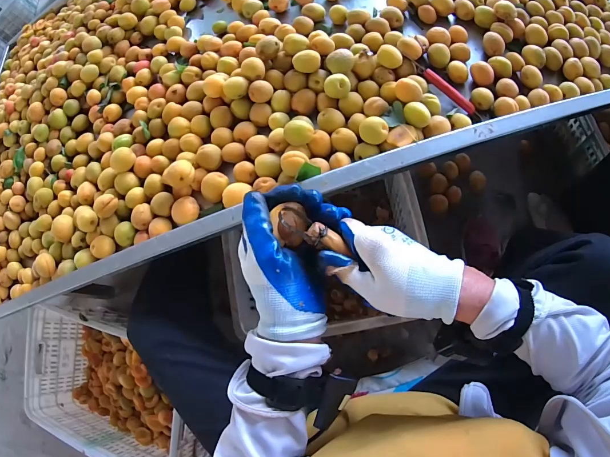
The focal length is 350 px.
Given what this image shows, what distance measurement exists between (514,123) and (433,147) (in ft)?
0.442

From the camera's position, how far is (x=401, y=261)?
28.9 cm

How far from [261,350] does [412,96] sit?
0.386m

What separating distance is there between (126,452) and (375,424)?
69.5 centimetres

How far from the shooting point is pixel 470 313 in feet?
0.901

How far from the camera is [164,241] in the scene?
471mm

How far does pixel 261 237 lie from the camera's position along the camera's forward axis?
0.314 metres

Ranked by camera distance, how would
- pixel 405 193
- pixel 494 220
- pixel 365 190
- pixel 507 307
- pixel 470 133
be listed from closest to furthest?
1. pixel 507 307
2. pixel 470 133
3. pixel 405 193
4. pixel 494 220
5. pixel 365 190

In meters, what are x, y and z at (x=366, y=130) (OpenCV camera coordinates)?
(0.084, -0.131, 0.455)

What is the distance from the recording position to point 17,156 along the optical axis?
0.586m

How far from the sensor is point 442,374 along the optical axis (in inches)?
18.24

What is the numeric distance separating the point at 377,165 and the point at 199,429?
1.552 ft

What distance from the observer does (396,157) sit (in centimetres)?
43.9

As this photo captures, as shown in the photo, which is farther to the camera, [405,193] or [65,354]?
[65,354]

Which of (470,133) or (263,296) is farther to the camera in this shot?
(470,133)

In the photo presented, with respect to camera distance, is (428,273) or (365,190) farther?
(365,190)

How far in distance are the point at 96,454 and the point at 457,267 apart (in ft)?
2.803

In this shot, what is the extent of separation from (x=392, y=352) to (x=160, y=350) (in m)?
0.530

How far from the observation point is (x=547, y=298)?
0.887 ft

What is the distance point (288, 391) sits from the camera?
0.307 meters

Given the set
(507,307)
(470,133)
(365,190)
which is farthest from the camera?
(365,190)

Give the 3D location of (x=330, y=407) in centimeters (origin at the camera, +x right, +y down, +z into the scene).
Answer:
(2.9, 17.8, 31.9)

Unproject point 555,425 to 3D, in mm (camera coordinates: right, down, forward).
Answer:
(273, 199, 255)
